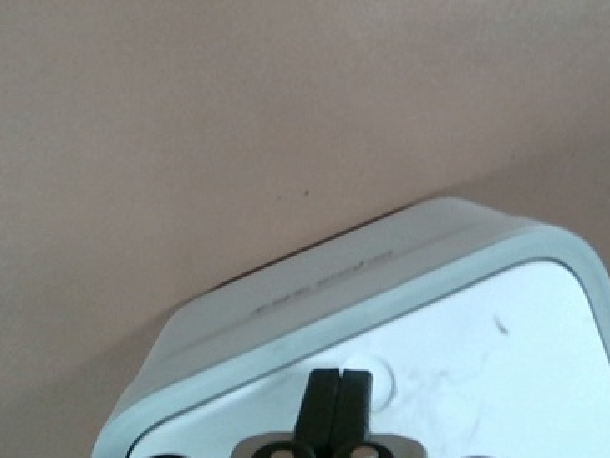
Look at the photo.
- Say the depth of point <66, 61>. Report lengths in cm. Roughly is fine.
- 27 cm
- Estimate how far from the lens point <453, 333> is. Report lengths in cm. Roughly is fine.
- 16 cm
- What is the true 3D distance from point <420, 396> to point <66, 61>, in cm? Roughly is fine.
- 19 cm
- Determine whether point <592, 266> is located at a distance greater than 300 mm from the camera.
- no
